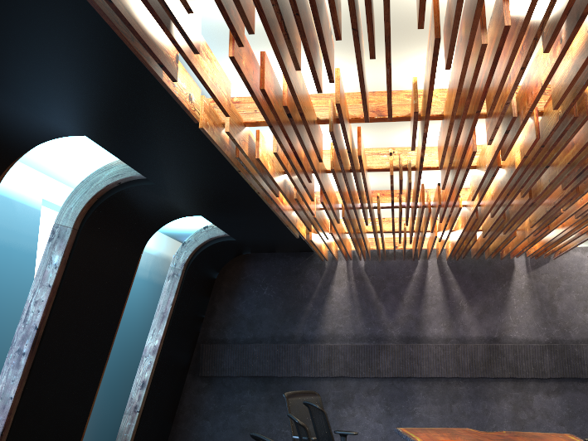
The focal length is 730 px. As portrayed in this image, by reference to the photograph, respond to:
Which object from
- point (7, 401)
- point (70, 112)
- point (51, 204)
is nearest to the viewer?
point (70, 112)

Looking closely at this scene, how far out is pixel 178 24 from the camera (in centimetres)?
287

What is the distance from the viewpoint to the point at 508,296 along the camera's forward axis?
34.3 ft

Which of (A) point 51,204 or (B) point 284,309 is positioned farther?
(B) point 284,309

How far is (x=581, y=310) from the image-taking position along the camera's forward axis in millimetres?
10273

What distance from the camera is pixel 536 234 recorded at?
8.17 metres

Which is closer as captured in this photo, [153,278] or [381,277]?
[381,277]

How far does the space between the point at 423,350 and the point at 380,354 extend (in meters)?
0.61

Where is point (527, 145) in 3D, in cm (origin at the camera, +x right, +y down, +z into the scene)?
(152, -49, 468)

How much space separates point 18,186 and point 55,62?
173 inches

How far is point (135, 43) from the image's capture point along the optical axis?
3131 mm

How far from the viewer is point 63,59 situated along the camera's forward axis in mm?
3570

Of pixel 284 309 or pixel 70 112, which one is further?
pixel 284 309

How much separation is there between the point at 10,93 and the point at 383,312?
24.5 ft

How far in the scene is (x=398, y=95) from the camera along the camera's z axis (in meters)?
4.62

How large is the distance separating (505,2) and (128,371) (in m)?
9.17

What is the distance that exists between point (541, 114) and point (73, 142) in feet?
14.4

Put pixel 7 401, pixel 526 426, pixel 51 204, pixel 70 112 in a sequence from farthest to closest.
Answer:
pixel 526 426
pixel 51 204
pixel 7 401
pixel 70 112

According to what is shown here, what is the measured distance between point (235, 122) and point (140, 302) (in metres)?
7.39

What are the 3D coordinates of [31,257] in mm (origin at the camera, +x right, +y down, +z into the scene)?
(-2827, 386, 7948)

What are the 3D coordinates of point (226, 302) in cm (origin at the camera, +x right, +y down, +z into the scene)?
(-99, 120, 1098)

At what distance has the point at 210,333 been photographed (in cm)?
1093

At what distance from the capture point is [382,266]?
10.8 meters
